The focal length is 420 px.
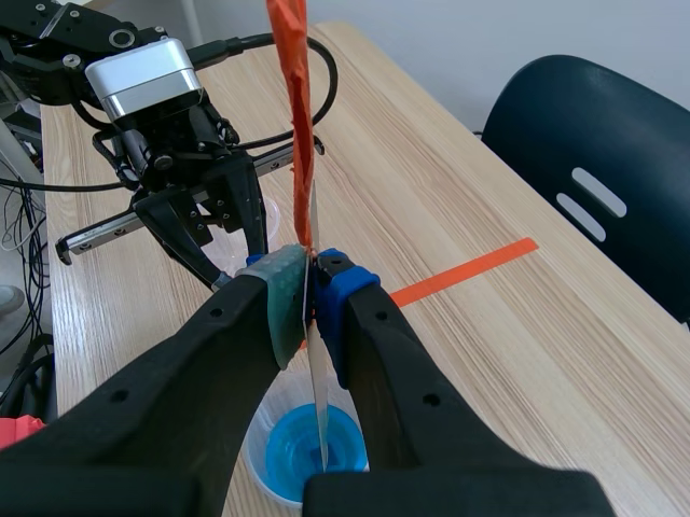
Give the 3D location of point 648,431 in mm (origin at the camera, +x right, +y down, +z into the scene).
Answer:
(272, 161, 381)

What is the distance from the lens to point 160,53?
0.19 m

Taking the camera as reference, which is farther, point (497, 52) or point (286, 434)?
point (497, 52)

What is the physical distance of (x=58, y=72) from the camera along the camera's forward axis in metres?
0.26

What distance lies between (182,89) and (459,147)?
0.51m

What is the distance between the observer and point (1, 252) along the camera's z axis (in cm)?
135.5

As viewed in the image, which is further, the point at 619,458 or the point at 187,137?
the point at 619,458

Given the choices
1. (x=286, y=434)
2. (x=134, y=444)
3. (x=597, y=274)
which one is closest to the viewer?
(x=134, y=444)

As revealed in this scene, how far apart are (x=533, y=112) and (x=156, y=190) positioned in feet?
1.97

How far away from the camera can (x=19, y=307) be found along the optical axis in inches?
48.54

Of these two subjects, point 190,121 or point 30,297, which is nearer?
point 190,121

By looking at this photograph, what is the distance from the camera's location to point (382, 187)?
579 mm

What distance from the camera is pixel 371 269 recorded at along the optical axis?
1.620 feet

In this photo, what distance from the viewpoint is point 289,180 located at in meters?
0.59

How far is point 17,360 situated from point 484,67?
4.698 ft

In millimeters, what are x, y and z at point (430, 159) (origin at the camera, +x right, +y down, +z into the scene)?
(115, -140, 614)

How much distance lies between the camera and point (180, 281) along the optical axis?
48.4 cm

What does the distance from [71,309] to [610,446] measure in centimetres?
56.1

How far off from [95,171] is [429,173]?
1.574 feet

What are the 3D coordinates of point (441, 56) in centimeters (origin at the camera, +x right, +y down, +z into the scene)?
(22.6, -50.5, 105.8)

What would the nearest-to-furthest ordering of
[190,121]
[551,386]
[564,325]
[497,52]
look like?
[190,121] → [551,386] → [564,325] → [497,52]

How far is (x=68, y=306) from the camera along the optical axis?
46.5 cm

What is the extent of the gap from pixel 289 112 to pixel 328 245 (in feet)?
0.95
